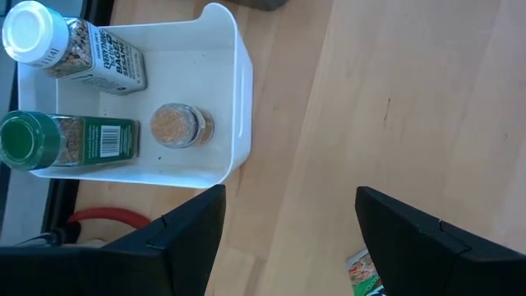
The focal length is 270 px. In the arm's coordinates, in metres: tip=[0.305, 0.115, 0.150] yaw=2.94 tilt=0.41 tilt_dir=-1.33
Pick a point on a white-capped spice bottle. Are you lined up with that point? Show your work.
White-capped spice bottle: at (57, 43)
Going straight down, the gripper lands at: (306, 173)
Gap right in the image: about -0.172 m
Gap up in the image: about 0.099 m
Image right, in the arm's axes = (cos(yaw), sin(yaw)) = (cos(2.94), sin(2.94)) = (-0.980, 0.200)
Image up, in the arm's axes = (-sin(yaw), cos(yaw)) = (-0.200, -0.980)
Move = gap right * image right + gap up * image up = -0.172 * (-0.980, 0.200) + 0.099 * (-0.200, -0.980) = (0.149, -0.131) m
Goal = tip + move = (0.305, 0.115) + (0.149, -0.131) = (0.454, -0.016) m
Distance to move = sqrt(0.149^2 + (-0.131)^2) = 0.198 m
Lined up (within 0.02 m)? 0.198 >= 0.02, so no
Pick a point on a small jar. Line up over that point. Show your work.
Small jar: at (182, 123)
Going straight down, the gripper lands at: (306, 173)
Gap right in the image: about -0.099 m
Gap up in the image: about 0.045 m
Image right, in the arm's axes = (cos(yaw), sin(yaw)) = (cos(2.94), sin(2.94)) = (-0.980, 0.200)
Image up, in the arm's axes = (-sin(yaw), cos(yaw)) = (-0.200, -0.980)
Move = gap right * image right + gap up * image up = -0.099 * (-0.980, 0.200) + 0.045 * (-0.200, -0.980) = (0.088, -0.064) m
Goal = tip + move = (0.305, 0.115) + (0.088, -0.064) = (0.393, 0.051) m
Distance to move = sqrt(0.088^2 + (-0.064)^2) = 0.109 m
Already lined up (within 0.02 m)? 0.109 >= 0.02, so no
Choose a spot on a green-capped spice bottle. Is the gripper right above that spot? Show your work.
Green-capped spice bottle: at (46, 140)
Going straight down, the gripper lands at: (306, 173)
Gap right in the image: about -0.182 m
Gap up in the image: about 0.029 m
Image right, in the arm's axes = (cos(yaw), sin(yaw)) = (cos(2.94), sin(2.94)) = (-0.980, 0.200)
Image up, in the arm's axes = (-sin(yaw), cos(yaw)) = (-0.200, -0.980)
Move = gap right * image right + gap up * image up = -0.182 * (-0.980, 0.200) + 0.029 * (-0.200, -0.980) = (0.173, -0.065) m
Goal = tip + move = (0.305, 0.115) + (0.173, -0.065) = (0.478, 0.050) m
Distance to move = sqrt(0.173^2 + (-0.065)^2) = 0.185 m
Lined up (within 0.02 m)? 0.185 >= 0.02, so no
